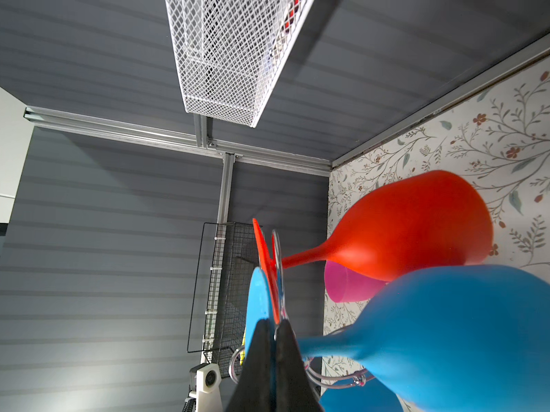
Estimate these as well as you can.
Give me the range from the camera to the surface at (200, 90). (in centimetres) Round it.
Roughly 29 cm
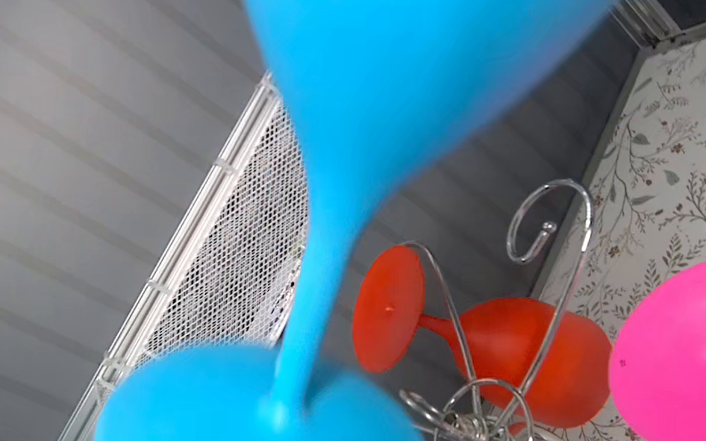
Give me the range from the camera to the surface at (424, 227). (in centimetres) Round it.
Roughly 68 cm
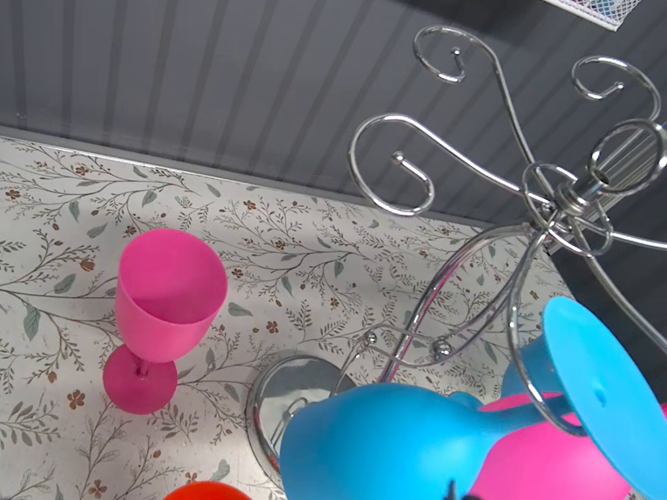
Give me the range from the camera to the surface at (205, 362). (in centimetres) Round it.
Roughly 45 cm
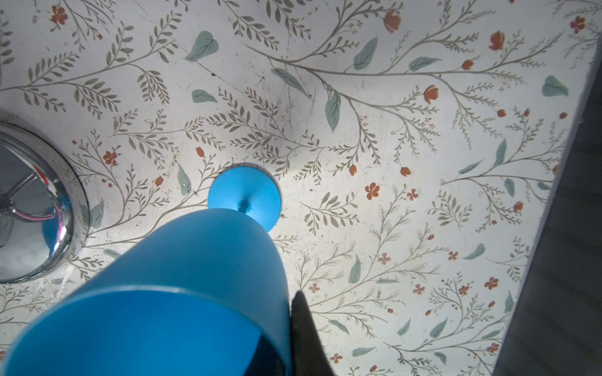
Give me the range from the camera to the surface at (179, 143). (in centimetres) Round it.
Roughly 20 cm
